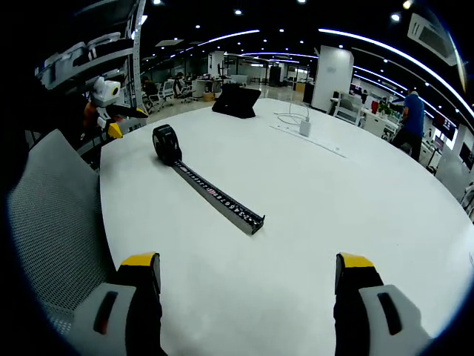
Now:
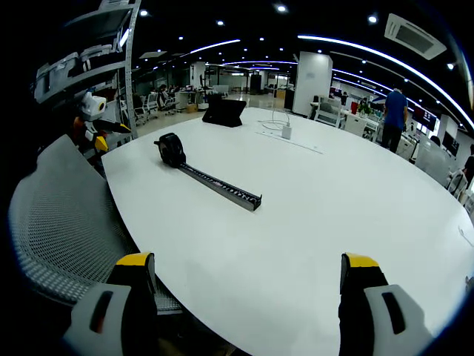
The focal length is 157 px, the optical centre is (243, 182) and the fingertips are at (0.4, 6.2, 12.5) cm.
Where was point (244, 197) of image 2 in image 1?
[242, 215]
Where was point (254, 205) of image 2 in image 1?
[253, 228]
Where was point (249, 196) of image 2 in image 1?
[249, 214]
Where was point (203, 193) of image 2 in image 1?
[195, 202]
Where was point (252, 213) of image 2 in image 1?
[250, 237]
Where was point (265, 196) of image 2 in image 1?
[269, 216]
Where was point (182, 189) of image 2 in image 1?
[173, 193]
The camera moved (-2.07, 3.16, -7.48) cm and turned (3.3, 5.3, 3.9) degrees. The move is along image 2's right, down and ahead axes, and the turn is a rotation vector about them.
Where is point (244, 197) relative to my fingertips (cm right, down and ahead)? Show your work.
Match in image 1: (242, 215)
Lens distortion: small
With the camera's turn undone = (242, 215) rotated by (-3.3, -5.3, -3.9) degrees = (230, 225)
Shift in y = 225 − 197 = 28 px
Pixels from centre = 225 − 182 = 43 px
Depth = (focal length × move down − pixels from centre × move ahead) ÷ shift = (157 × 3.16 − 43 × (-7.48)) ÷ 28 = (496.12 − (-321.64)) ÷ 28 = 817.76 ÷ 28 = 29.2 cm
Right of the camera = (x − centre x) × depth ÷ focal length = (244 − 243) × 29.2 ÷ 157 = 0.2 cm
Down from the camera = (y − centre y) × depth ÷ focal length = (197 − 182) × 29.2 ÷ 157 = 2.8 cm
From the fingertips = (right, down, depth) − fingertips = (0.2, 2.8, 29.2) − (0.4, 6.2, 12.5) = (-0.2, -3.4, 16.7) cm
Between the fingers? no
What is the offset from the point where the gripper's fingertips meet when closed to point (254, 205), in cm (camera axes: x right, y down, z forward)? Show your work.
Match in image 1: (253, 228)
Lens distortion: small
With the camera's turn undone = (253, 228) rotated by (-3.3, -5.3, -3.9) degrees = (242, 238)
Shift in y = 238 − 205 = 33 px
Pixels from centre = 238 − 182 = 56 px
Depth = (focal length × move down − pixels from centre × move ahead) ÷ shift = (157 × 3.16 − 56 × (-7.48)) ÷ 33 = (496.12 − (-418.88)) ÷ 33 = 915 ÷ 33 = 27.7 cm
Right of the camera = (x − centre x) × depth ÷ focal length = (254 − 243) × 27.7 ÷ 157 = 1.9 cm
Down from the camera = (y − centre y) × depth ÷ focal length = (205 − 182) × 27.7 ÷ 157 = 4.1 cm
From the fingertips = (right, down, depth) − fingertips = (1.9, 4.1, 27.7) − (0.4, 6.2, 12.5) = (1.5, -2.1, 15.2) cm
Between the fingers? no
